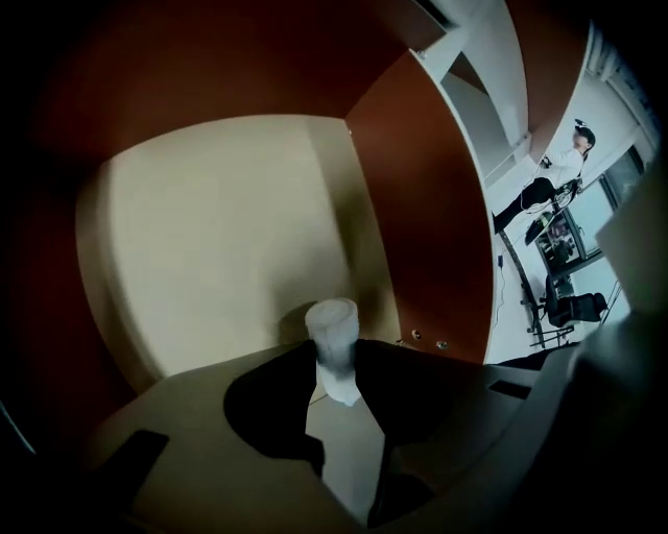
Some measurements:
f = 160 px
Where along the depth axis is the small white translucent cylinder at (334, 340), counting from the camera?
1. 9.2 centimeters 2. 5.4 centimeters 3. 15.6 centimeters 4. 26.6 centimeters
1

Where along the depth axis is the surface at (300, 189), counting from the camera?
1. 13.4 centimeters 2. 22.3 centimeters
1

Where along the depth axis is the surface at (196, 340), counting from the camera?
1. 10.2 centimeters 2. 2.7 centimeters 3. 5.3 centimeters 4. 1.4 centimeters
1

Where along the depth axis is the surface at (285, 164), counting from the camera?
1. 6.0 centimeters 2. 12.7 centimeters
2

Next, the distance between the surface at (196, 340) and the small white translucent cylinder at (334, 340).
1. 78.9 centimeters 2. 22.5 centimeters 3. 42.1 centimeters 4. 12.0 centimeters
4

